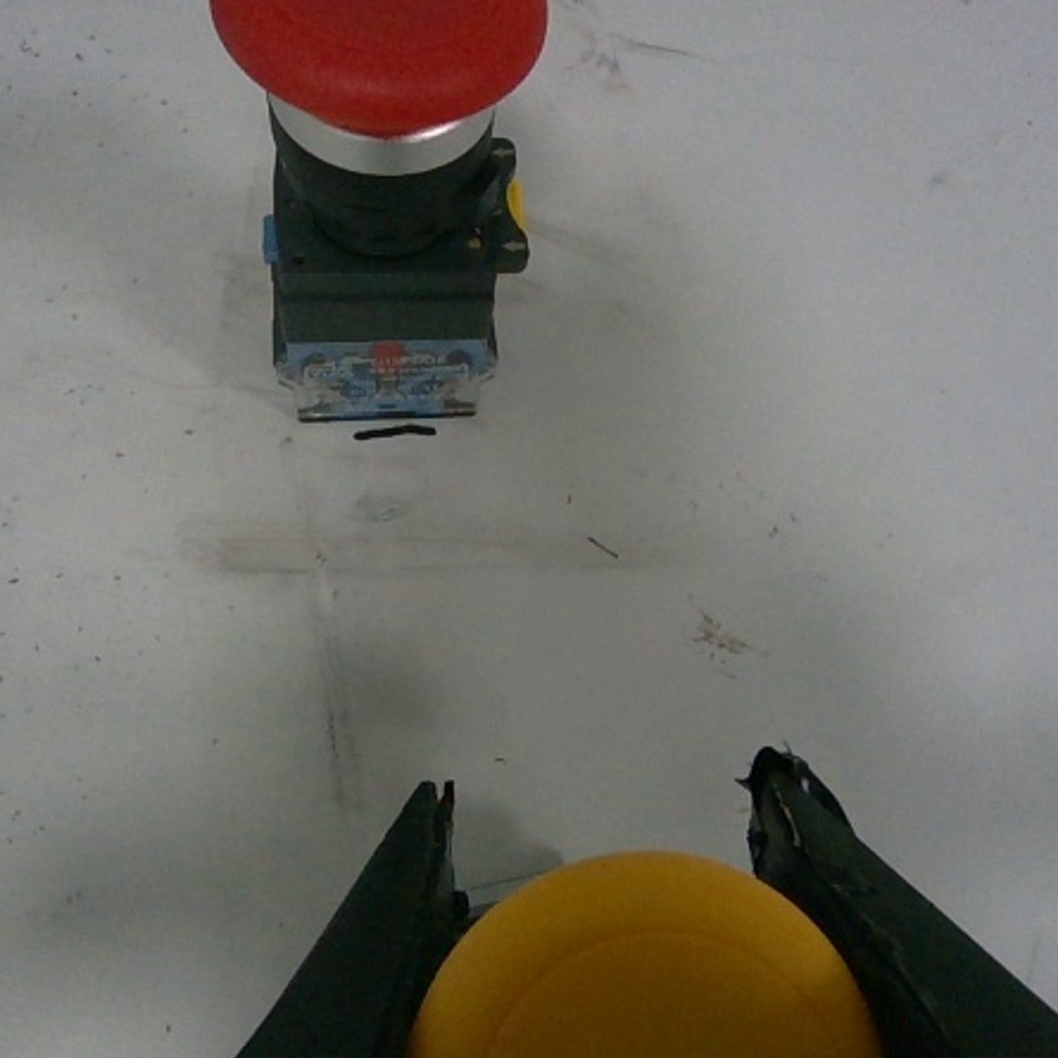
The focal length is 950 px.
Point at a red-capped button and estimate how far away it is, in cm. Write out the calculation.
Location: (383, 70)
Endpoints: (243, 68), (531, 68)
Span in the image = 531 - 243 = 288 px
Actual span ≈ 3.2 cm
Depth = focal length · actual span / span in the image = 950 · 3.2 / 288 = 10.6 cm
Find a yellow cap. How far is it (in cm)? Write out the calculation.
Location: (643, 997)
Endpoints: (426, 997), (859, 997)
Span in the image = 859 - 426 = 433 px
Actual span ≈ 3.4 cm
Depth = focal length · actual span / span in the image = 950 · 3.4 / 433 = 7.5 cm
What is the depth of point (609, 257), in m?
0.188
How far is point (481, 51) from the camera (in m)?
0.106
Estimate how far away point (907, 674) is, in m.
0.165
